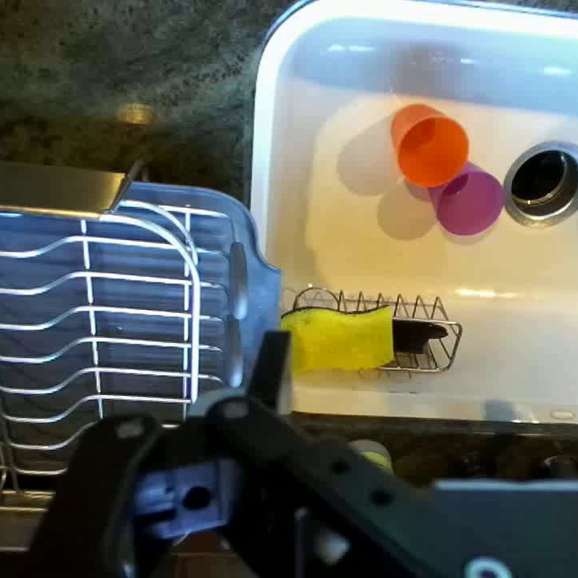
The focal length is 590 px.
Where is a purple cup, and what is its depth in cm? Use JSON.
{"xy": [470, 197], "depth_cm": 64.7}
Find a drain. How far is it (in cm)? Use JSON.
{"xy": [547, 183], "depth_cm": 70.8}
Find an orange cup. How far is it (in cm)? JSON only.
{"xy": [430, 139], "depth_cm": 62.3}
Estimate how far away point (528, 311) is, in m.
0.768
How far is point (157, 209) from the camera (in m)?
0.410
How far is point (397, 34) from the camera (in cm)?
61.1
